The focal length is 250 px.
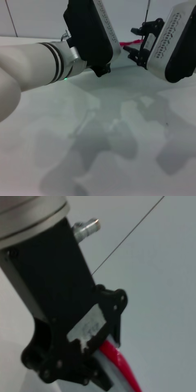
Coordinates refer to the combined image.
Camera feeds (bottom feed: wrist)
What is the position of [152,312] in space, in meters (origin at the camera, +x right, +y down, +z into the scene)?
(0.097, 0.034, 0.444)

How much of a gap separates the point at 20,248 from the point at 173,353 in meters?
0.369

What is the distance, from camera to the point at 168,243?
0.436 metres

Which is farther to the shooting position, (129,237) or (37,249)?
(129,237)

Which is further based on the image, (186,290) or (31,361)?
(186,290)

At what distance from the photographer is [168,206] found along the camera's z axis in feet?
1.455

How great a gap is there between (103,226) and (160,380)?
33.5cm

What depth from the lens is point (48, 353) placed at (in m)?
0.116

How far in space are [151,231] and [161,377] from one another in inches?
10.27

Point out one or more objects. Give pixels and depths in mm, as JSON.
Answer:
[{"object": "zipper", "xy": [125, 370], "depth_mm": 135}]

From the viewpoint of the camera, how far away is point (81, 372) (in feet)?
0.449

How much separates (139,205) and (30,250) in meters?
0.430

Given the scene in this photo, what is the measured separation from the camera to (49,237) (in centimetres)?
10.2

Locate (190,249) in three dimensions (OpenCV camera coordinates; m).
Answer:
(0.152, -0.074, 0.409)

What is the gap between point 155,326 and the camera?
437 millimetres

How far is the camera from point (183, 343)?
39.9cm

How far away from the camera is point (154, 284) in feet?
1.467

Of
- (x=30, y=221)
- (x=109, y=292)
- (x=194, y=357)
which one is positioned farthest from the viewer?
(x=194, y=357)
